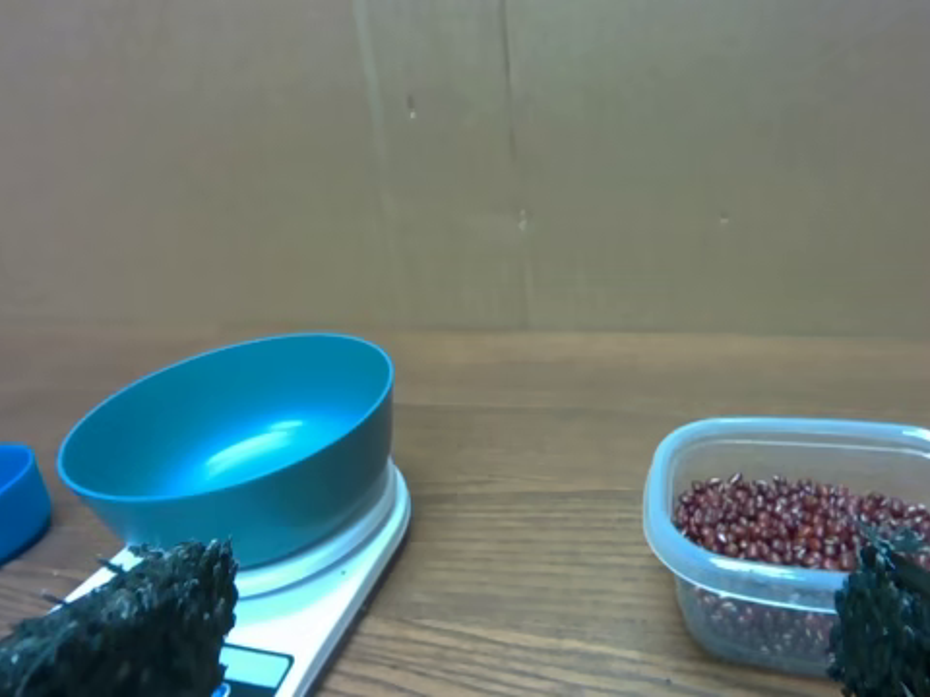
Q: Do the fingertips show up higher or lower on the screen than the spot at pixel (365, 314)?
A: In the shot, the fingertips appear lower than the spot at pixel (365, 314).
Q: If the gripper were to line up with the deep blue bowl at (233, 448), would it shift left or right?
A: Pretty sure it's left.
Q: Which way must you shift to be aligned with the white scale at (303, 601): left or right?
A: left
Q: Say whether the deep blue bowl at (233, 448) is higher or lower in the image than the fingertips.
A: The deep blue bowl at (233, 448) is higher in the image.
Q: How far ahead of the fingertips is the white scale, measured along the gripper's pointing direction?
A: Estimated 15.8 centimetres.
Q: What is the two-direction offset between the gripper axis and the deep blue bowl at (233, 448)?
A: Go 20.3 centimetres left and 15.6 centimetres down.
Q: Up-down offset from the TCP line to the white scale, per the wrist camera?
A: Jog 17.4 centimetres down.
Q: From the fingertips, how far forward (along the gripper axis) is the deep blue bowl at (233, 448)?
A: Around 26.6 centimetres forward.
